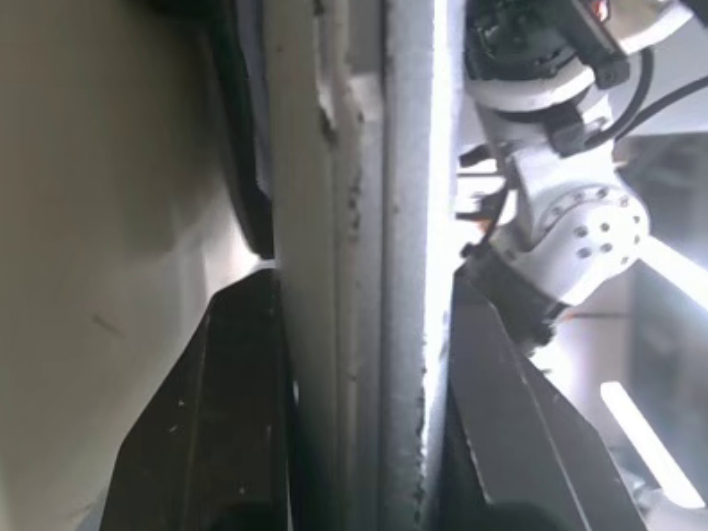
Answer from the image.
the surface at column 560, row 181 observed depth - 0.35 m
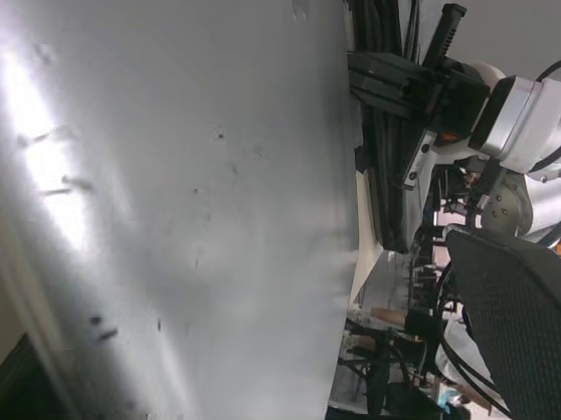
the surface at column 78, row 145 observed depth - 0.09 m
